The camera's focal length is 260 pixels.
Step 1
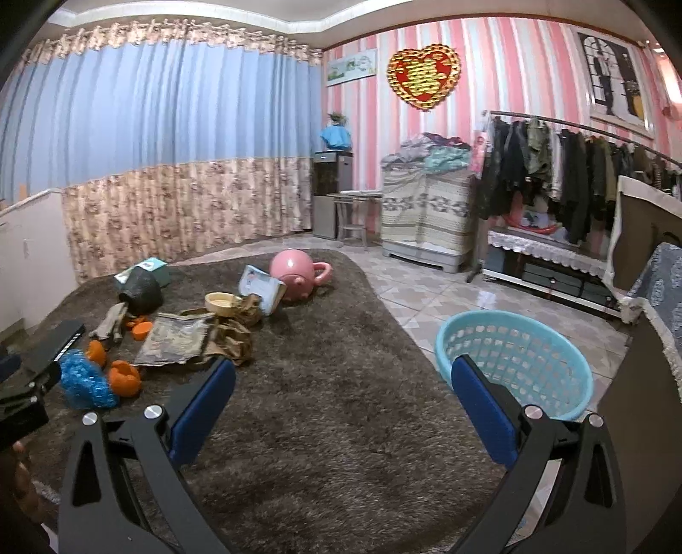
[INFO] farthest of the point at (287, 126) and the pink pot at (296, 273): The point at (287, 126).
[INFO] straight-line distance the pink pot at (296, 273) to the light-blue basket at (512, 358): 0.4 metres.
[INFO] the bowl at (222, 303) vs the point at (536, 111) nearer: The bowl at (222, 303).
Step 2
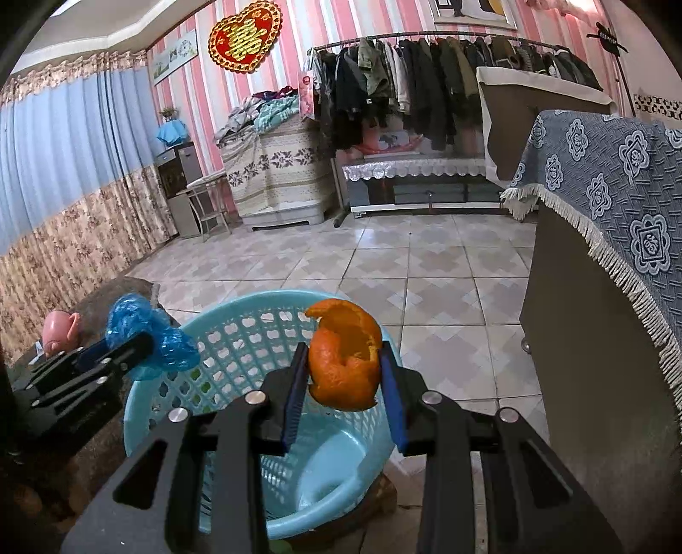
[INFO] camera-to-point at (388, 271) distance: 1.2 metres.
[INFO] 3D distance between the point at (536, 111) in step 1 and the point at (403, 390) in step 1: 2.5 metres.
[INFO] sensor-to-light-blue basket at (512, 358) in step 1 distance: 0.4 metres.
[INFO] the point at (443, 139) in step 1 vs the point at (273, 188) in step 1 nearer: The point at (443, 139) in step 1.
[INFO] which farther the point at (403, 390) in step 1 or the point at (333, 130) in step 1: The point at (333, 130) in step 1.
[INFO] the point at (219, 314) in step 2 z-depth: 0.3 metres.
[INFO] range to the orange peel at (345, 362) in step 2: 0.1 metres.
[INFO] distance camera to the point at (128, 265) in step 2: 2.1 metres.
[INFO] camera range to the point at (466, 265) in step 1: 2.1 metres.
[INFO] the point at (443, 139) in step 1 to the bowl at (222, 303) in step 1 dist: 2.3 metres.
